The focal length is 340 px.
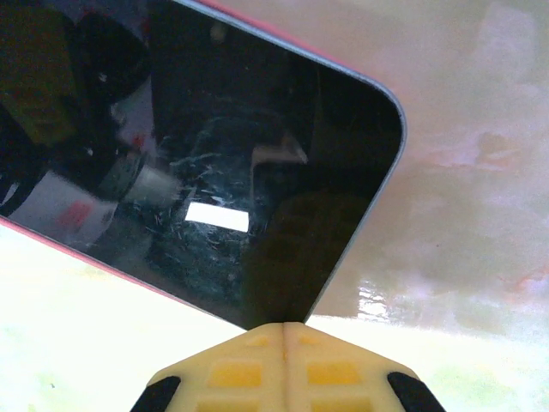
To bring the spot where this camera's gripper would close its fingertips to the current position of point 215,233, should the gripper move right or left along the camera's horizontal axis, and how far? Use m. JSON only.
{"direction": "left", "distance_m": 0.019}

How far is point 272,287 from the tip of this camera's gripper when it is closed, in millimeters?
14

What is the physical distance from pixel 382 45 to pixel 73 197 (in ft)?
0.31

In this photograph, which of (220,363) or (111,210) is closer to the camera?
(220,363)

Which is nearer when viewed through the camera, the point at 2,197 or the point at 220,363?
the point at 220,363

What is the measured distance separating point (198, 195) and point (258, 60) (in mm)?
38

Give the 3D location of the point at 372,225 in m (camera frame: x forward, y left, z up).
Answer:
(0.089, -0.026, -0.005)

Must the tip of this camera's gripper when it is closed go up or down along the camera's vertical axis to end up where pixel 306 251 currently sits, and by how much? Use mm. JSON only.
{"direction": "up", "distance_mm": 24}

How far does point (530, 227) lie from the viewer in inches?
3.36

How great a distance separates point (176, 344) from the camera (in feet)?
0.35

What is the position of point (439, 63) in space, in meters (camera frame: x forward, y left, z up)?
(0.077, -0.038, 0.033)

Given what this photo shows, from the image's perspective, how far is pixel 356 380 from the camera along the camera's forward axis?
2.50 inches

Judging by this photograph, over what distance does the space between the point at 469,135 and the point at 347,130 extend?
30 mm

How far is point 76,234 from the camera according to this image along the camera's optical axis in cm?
10.1

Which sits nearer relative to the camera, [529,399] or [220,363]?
[220,363]

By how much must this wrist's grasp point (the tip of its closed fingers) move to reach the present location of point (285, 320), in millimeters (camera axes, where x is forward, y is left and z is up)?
(6, -1, 3)

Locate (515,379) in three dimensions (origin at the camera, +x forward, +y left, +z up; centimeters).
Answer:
(9.9, -7.1, -5.2)

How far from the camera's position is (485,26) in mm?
73

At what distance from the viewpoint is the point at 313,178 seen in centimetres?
8.6

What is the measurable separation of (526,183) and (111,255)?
0.380 feet

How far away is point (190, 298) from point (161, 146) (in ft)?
0.15

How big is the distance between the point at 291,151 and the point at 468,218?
0.05 metres

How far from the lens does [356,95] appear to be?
78mm

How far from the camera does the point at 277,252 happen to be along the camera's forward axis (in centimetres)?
9.3

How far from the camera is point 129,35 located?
8.1 centimetres
